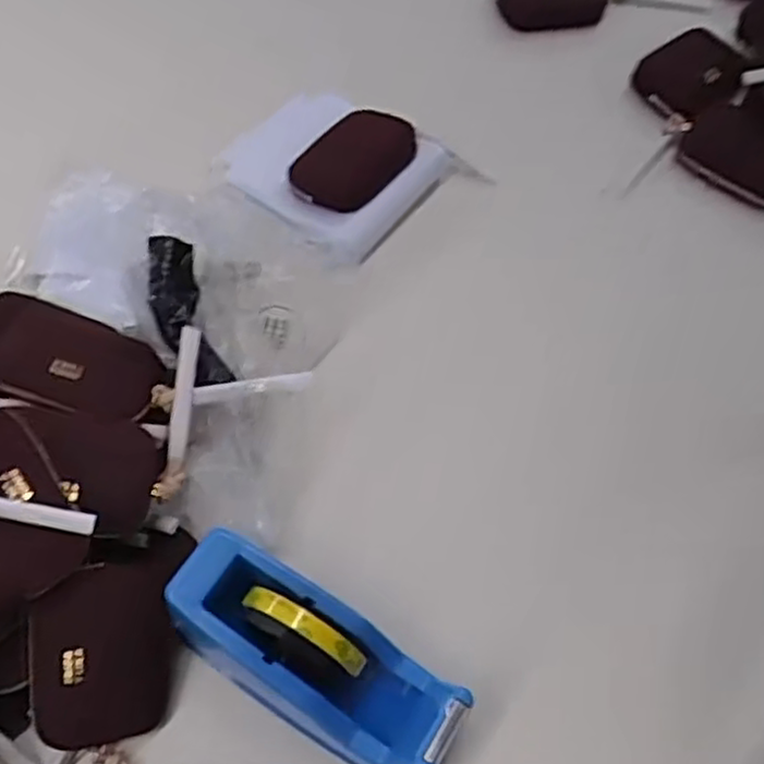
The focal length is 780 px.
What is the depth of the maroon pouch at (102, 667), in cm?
50.9
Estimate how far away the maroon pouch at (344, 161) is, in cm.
70.4
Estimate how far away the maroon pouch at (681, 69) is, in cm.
80.1
